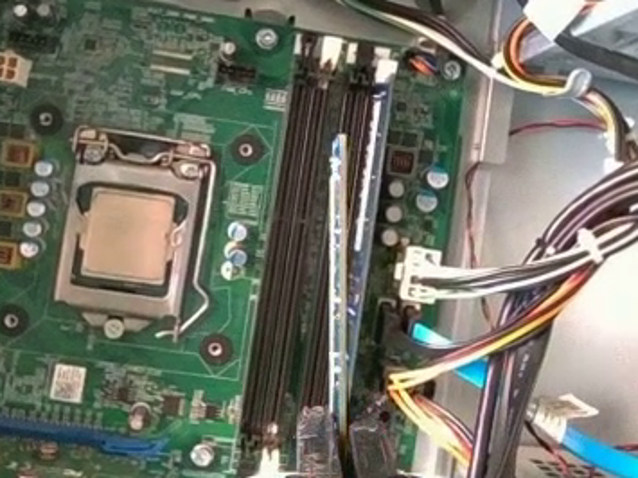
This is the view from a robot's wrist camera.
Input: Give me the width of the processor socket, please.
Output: roughly 0.048 metres
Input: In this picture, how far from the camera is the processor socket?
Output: roughly 0.262 metres
